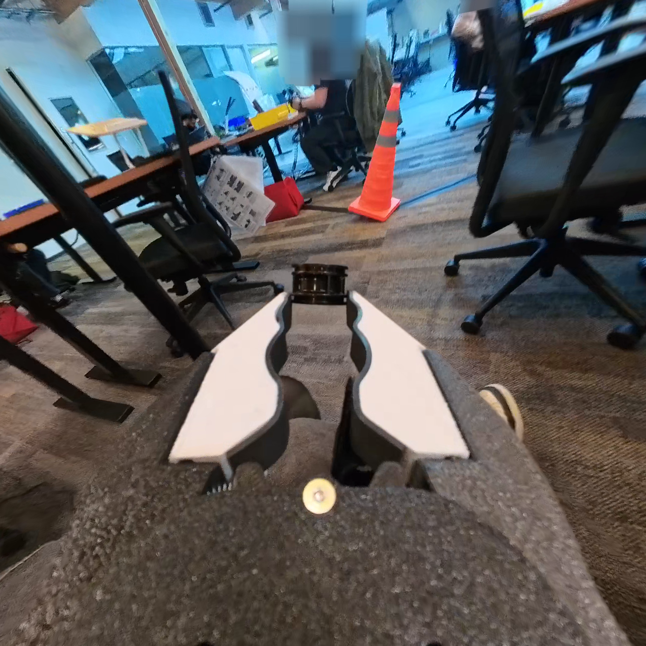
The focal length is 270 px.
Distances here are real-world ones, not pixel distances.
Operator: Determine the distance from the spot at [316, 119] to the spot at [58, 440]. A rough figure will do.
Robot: 3.07 metres
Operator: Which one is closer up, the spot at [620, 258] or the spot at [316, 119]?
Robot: The spot at [620, 258]
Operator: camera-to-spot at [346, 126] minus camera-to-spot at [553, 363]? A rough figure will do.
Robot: 1.66 metres
